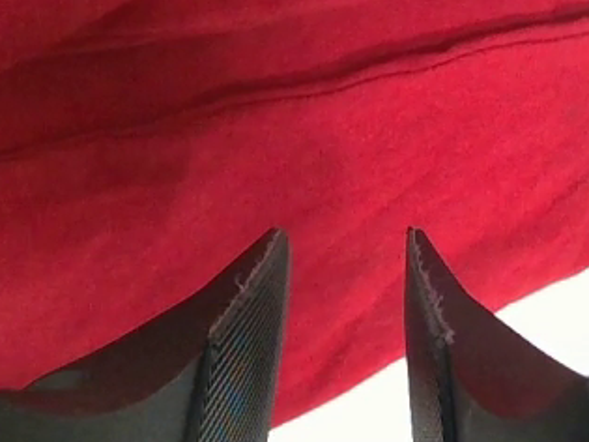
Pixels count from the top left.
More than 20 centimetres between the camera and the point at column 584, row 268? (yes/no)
Yes.
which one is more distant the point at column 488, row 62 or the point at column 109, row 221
It would be the point at column 488, row 62.
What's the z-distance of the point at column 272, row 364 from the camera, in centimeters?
It's 13.0 centimetres away.
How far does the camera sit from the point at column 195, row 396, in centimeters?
I'd estimate 7.8 centimetres.
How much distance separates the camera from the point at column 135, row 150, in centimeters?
The point at column 135, row 150 sits about 15.8 centimetres away.
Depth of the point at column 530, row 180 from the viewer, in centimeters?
Around 22.9 centimetres.
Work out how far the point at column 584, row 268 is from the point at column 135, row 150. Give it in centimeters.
I get 18.0 centimetres.
